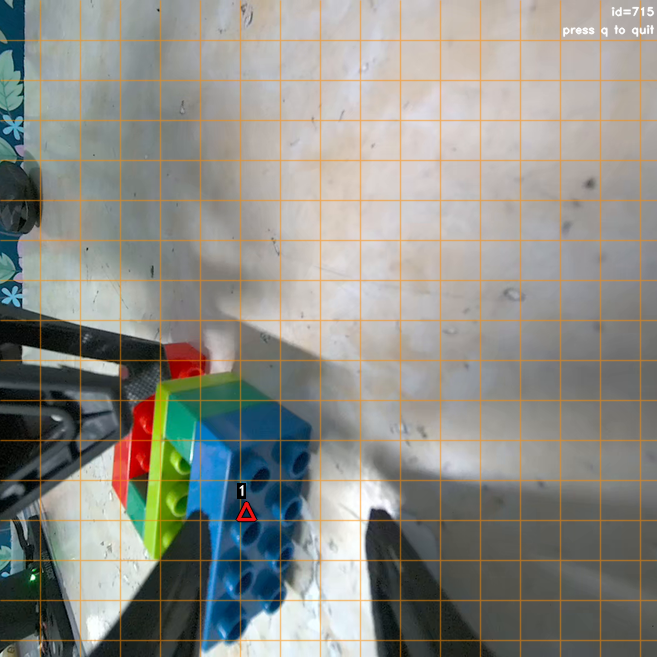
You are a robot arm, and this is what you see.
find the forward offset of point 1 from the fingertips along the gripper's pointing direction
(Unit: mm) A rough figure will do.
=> 9 mm
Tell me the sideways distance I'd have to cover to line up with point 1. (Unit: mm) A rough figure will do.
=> 9 mm left
